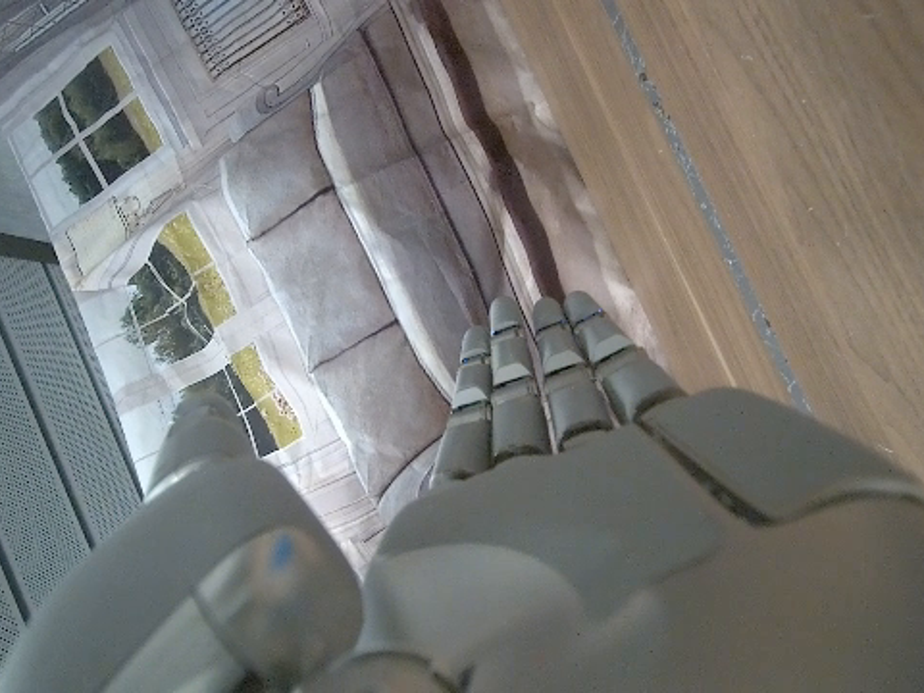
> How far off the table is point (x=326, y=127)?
Point (x=326, y=127) is 28.6 centimeters above the table.
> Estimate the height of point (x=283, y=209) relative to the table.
Point (x=283, y=209) is 38.4 centimeters above the table.
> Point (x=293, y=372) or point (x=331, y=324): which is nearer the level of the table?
The one that's lower is point (x=331, y=324).
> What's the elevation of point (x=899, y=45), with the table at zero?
Point (x=899, y=45) is 0.0 centimeters above the table.
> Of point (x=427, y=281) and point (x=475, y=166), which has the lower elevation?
Of point (x=427, y=281) and point (x=475, y=166), point (x=475, y=166) is lower.
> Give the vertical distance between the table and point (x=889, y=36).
Point (x=889, y=36) is 0.0 centimeters above the table.
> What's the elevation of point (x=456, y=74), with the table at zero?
Relative to the table, the height of point (x=456, y=74) is 9.9 centimeters.
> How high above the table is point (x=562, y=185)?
Point (x=562, y=185) is 2.9 centimeters above the table.
